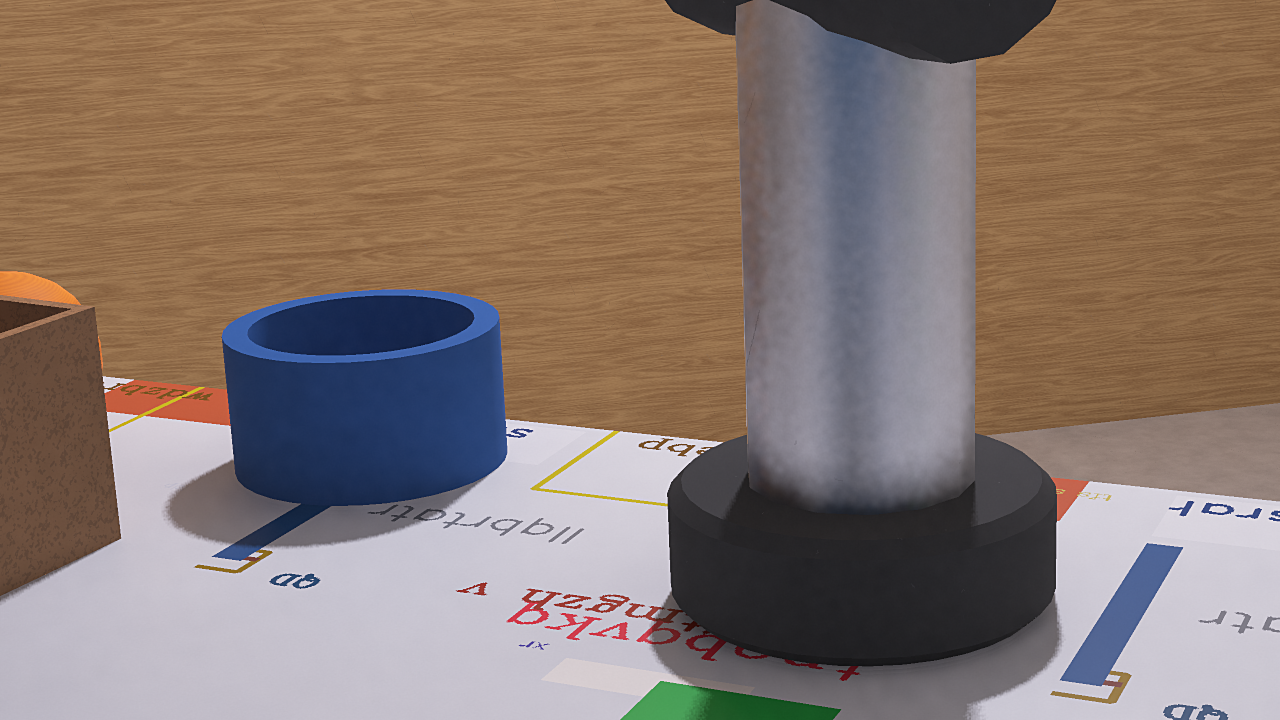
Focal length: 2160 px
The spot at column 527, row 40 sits 335.9cm from the camera.
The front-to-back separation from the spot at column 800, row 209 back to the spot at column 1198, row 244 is 314.6cm.
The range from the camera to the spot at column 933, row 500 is 57.3cm.
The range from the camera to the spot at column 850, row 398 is 56.1cm.
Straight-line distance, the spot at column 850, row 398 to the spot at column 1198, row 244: 327.0cm.
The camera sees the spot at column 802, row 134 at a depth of 54.5cm.
